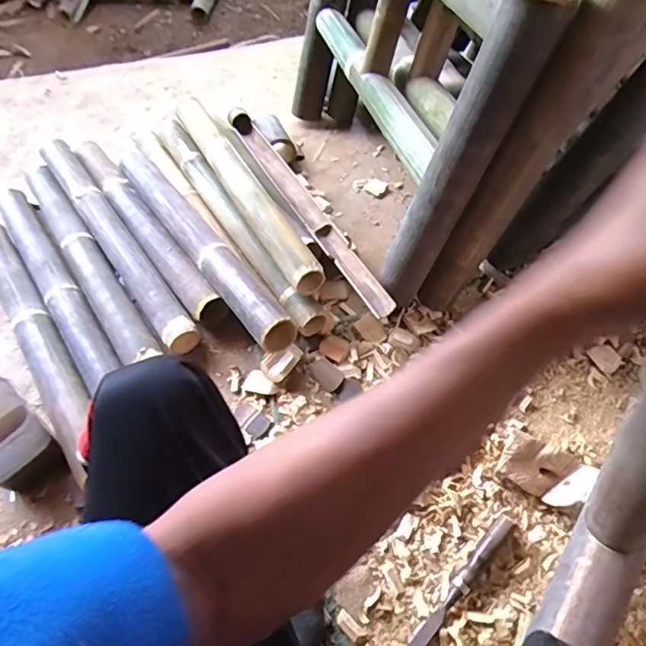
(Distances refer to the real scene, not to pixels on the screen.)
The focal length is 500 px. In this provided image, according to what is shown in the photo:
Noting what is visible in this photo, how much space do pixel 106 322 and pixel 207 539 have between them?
0.667 metres

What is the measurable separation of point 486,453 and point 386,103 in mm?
564

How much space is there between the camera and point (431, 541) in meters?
0.647

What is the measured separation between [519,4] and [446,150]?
17.4 cm

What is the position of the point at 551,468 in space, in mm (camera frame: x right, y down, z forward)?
(305, 195, 666)

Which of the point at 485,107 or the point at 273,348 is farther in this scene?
the point at 273,348

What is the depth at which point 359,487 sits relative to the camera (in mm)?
247

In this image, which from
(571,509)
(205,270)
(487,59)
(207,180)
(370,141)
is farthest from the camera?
(370,141)

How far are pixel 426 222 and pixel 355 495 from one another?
543 millimetres

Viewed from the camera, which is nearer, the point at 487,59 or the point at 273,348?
the point at 487,59

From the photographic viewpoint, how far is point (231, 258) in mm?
801

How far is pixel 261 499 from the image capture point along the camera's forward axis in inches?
10.04

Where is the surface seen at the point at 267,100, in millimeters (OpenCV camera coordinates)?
(-149, -599, 1344)

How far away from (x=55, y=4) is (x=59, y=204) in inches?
61.20

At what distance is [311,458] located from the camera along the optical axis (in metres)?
0.256

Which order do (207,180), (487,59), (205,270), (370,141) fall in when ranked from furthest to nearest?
(370,141) → (207,180) → (205,270) → (487,59)

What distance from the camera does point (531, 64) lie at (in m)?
0.562

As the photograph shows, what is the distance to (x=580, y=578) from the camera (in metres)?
0.522

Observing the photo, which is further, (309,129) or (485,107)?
(309,129)

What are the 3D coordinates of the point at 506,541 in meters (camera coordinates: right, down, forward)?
(0.230, 0.274, 0.628)

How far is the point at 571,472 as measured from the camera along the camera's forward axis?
0.664 metres

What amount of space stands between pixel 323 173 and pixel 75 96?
75.4 cm

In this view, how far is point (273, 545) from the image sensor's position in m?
0.249
